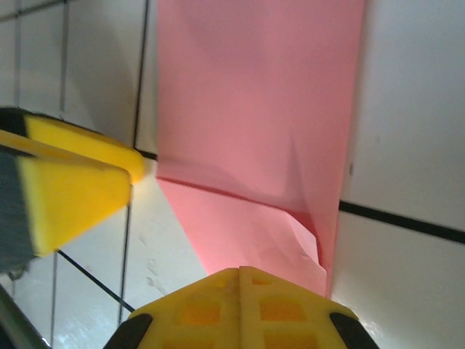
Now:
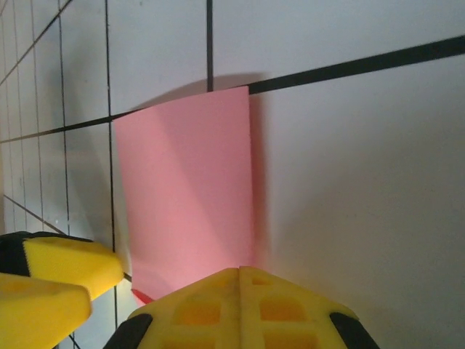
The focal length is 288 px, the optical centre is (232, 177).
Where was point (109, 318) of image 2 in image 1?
[117, 211]
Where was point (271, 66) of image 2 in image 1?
out of view
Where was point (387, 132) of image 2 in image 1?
out of view
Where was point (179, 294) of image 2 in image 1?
on the gripper
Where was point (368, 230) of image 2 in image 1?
out of view
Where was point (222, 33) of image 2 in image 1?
out of view
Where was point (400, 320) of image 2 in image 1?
out of view
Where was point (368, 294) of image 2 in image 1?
out of view
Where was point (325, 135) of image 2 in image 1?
out of view
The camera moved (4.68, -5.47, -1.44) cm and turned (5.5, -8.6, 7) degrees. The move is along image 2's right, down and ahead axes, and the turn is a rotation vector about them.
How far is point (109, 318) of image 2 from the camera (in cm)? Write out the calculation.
In image 1: (117, 211)
Lens distortion: small
Without the rotation = (117, 211) rotated by (-5.5, 8.6, -7) degrees = (169, 248)
Disparity in y = 248 − 318 = -70 px
Pixels from centre = 248 − 177 = 71 px
Depth = (focal length × move down − pixels from centre × move ahead) ÷ disparity = (288 × (-5.47) − 71 × (-1.44)) ÷ (-70) = (-1575.36 − (-102.24)) ÷ (-70) = -1473.12 ÷ (-70) = 21.0 cm
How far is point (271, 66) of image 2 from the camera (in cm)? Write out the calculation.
In image 1: out of view, so can't triangulate
Depth ≈ 9.5 cm
